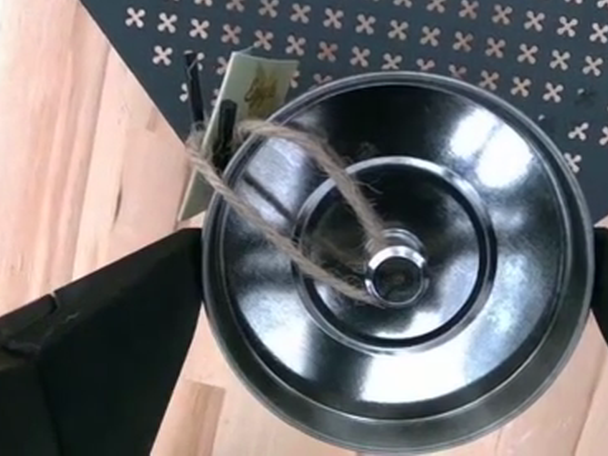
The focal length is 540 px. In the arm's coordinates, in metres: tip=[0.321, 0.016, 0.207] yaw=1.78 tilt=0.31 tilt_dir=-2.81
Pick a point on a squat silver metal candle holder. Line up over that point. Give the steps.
Squat silver metal candle holder: at (394, 258)
Spot straight below the gripper: (399, 257)
Gap right in the image: about -0.001 m
Gap up in the image: about 0.003 m
Image right, in the arm's axes = (cos(yaw), sin(yaw)) = (cos(1.78), sin(1.78)) = (-0.208, 0.978)
Image up, in the arm's axes = (-sin(yaw), cos(yaw)) = (-0.978, -0.208)
Move = gap right * image right + gap up * image up = -0.001 * (-0.208, 0.978) + 0.003 * (-0.978, -0.208) = (-0.003, -0.002) m
Goal = tip + move = (0.321, 0.016) + (-0.003, -0.002) = (0.318, 0.014) m
Distance to move = sqrt((-0.003)^2 + (-0.002)^2) = 0.004 m
Lined up already (within 0.02 m)? 0.004 < 0.02, so yes
